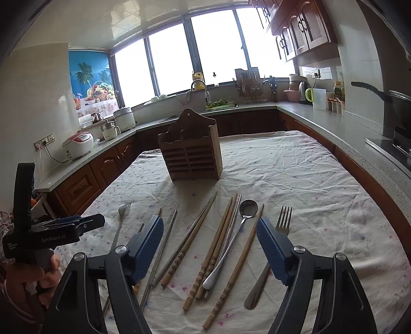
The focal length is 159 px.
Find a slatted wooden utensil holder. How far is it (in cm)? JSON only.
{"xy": [192, 157], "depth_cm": 39.5}
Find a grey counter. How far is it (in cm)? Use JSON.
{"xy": [321, 121], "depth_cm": 57.6}
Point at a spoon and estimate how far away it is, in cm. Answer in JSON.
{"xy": [231, 244], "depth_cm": 22.7}
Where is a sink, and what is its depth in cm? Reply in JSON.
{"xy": [206, 97], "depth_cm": 164.9}
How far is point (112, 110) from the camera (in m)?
1.944
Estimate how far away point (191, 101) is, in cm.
180.0
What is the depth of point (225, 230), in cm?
25.6
